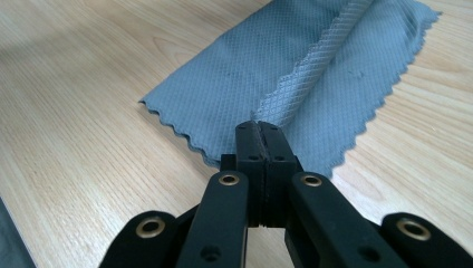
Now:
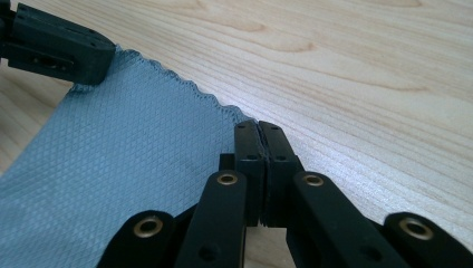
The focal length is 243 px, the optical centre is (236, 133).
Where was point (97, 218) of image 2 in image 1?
[302, 33]
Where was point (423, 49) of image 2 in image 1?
out of view
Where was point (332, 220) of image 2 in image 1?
on the gripper
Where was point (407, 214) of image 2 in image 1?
on the gripper
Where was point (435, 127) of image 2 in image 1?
out of view
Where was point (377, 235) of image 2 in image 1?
on the gripper
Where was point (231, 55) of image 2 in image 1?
out of view
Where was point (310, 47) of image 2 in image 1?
out of view
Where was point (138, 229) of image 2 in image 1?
on the gripper
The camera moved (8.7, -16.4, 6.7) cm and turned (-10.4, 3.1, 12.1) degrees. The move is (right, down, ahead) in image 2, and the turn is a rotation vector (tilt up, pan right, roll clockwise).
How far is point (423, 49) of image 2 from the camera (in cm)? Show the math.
Match in image 1: out of view, so can't triangulate
Depth by eye ≈ 13.9 cm
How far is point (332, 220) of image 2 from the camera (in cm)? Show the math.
Match in image 1: it moves with the camera, so can't triangulate
Depth by eye ≈ 5.6 cm
